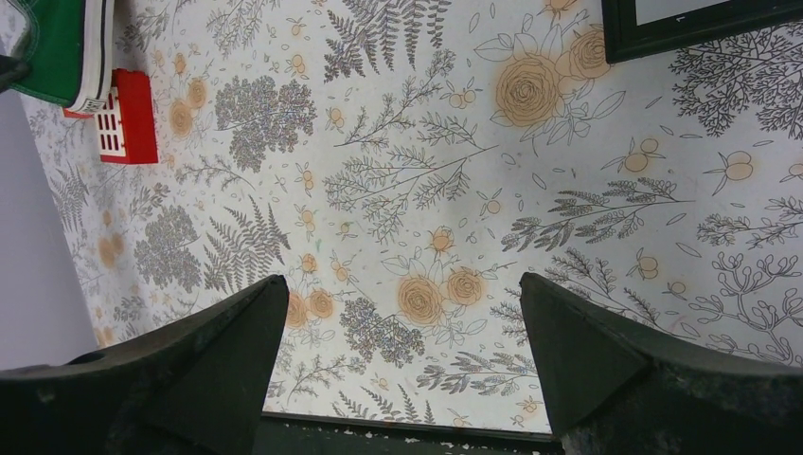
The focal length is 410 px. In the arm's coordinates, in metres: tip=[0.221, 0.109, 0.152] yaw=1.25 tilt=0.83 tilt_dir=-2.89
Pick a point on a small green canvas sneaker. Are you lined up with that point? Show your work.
Small green canvas sneaker: pixel (60, 61)
Where the gripper would land, going straight down: (518, 221)
Gap right in the picture: about -0.423 m
Gap up in the picture: about 0.131 m
Picture right, in the arm's axes = (cos(yaw), sin(yaw)) = (cos(1.25), sin(1.25)) = (0.315, 0.949)
Picture up, in the arm's axes = (-sin(yaw), cos(yaw)) = (-0.949, 0.315)
Move = gap right * picture right + gap up * picture up = -0.423 * (0.315, 0.949) + 0.131 * (-0.949, 0.315) = (-0.258, -0.360) m
Goal = tip + move = (0.221, 0.109) + (-0.258, -0.360) = (-0.037, -0.251) m
Length of the move = sqrt((-0.258)^2 + (-0.360)^2) = 0.443 m
Lined up (within 0.02 m)? 0.443 >= 0.02, so no
